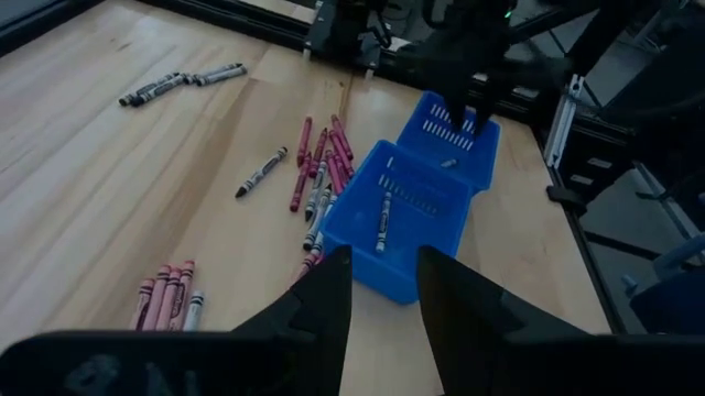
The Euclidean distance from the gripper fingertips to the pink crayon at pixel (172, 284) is 23 centimeters.
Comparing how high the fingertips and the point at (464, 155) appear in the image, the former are lower.
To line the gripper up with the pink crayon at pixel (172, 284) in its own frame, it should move 15 centimeters left and 10 centimeters down.
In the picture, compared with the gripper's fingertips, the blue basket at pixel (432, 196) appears higher.
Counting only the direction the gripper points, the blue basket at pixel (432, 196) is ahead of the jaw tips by 29 centimeters.
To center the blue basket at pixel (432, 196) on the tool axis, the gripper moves 8 centimeters right and 8 centimeters down.
